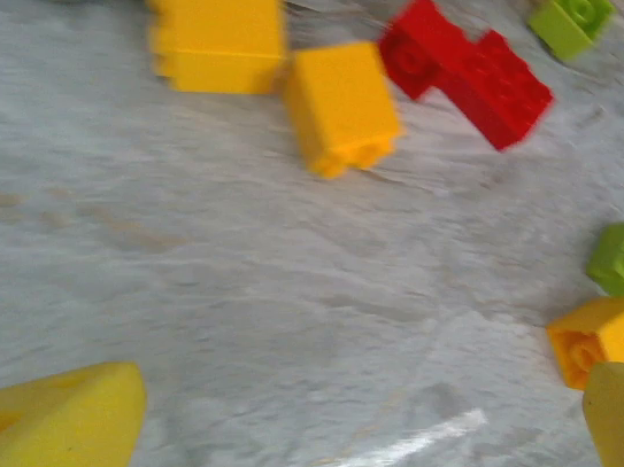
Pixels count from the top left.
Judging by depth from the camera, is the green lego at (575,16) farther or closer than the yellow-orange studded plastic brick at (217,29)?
farther

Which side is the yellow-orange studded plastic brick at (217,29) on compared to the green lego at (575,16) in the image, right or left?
left

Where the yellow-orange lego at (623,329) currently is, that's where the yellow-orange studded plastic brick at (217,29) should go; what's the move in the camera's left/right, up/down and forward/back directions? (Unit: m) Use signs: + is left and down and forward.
(-0.161, 0.112, 0.040)

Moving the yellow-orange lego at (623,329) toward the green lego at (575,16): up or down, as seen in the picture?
up

